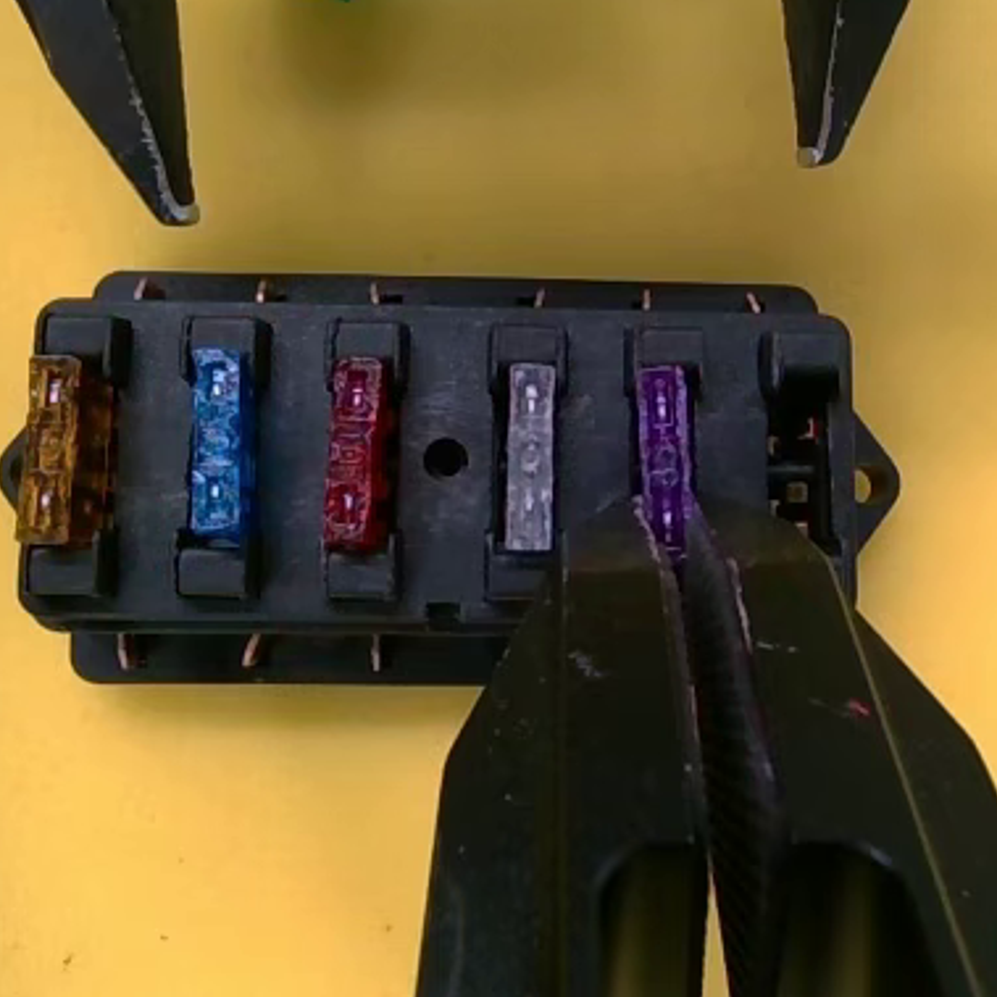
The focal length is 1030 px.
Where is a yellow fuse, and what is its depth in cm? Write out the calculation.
Pixel: (69, 403)
Endpoints: (61, 546), (71, 359)
Span in pixels = sqrt((71 - 61)^2 + (546 - 359)^2) = 187 px
Actual span: about 1.9 cm
Distance from the camera = focal length * actual span / span in pixels = 1030 * 1.9 / 187 = 10.5 cm
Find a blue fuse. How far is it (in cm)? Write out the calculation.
Pixel: (222, 430)
Endpoints: (219, 542), (225, 350)
Span in pixels = sqrt((225 - 219)^2 + (542 - 350)^2) = 192 px
Actual span: about 2.0 cm
Distance from the camera = focal length * actual span / span in pixels = 1030 * 2.0 / 192 = 10.7 cm
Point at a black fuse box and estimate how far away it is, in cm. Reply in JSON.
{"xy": [151, 603], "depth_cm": 10.7}
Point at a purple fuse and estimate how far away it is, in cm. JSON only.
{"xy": [661, 385], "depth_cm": 10.9}
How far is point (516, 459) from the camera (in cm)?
10.6
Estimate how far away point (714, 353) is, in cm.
11.3
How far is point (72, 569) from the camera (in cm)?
10.4
